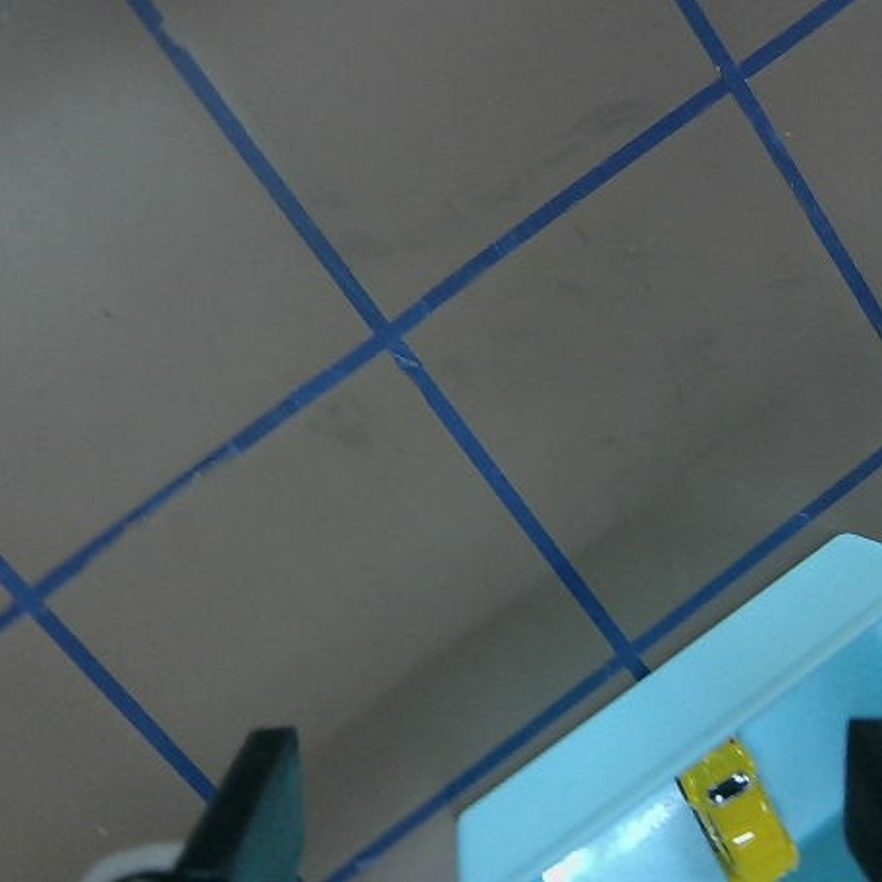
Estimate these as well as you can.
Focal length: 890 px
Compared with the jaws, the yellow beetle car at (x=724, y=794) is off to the right.
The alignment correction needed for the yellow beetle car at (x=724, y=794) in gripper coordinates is 11.9 cm right and 19.7 cm down.
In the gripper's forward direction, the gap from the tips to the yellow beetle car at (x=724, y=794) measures 35.0 cm.
